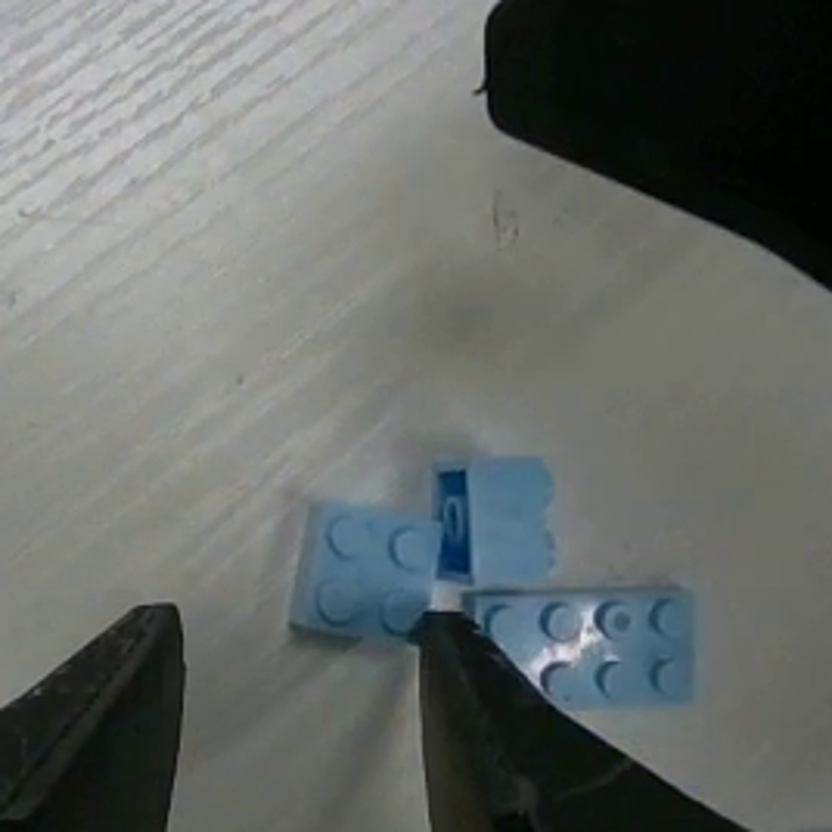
dist the small light blue square brick located at (x=492, y=504) to the small light blue lego located at (x=367, y=557):
1.7 centimeters
the small light blue lego located at (x=367, y=557) width:
1.7 centimeters
range to the small light blue square brick located at (x=492, y=504):
15.2 centimeters
the small light blue lego located at (x=367, y=557) range from camera:
15.5 centimeters
required jaw opening for the small light blue square brick located at (x=492, y=504):
1.3 centimeters
